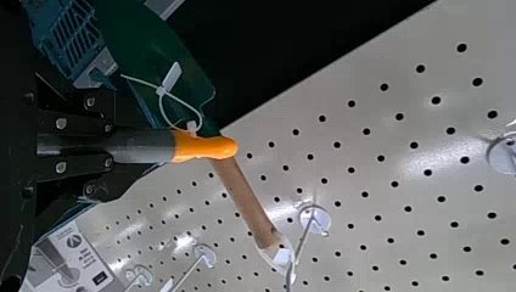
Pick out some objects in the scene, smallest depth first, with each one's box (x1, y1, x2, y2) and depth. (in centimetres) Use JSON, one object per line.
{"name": "green trowel wooden handle", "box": [211, 157, 281, 249], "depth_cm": 19.3}
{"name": "teal plastic basket", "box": [23, 0, 105, 82], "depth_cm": 27.9}
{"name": "metal pegboard hook", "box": [286, 204, 331, 292], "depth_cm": 28.0}
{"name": "metal pegboard hook", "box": [168, 245, 217, 292], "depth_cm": 35.9}

